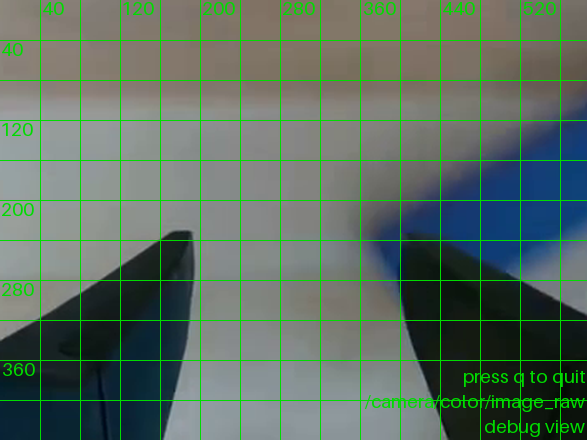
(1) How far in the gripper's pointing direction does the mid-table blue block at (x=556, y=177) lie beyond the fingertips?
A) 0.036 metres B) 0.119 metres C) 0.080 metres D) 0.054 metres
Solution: A
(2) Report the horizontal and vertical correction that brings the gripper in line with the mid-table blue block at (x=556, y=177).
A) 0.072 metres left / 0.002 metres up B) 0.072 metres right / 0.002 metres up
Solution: B
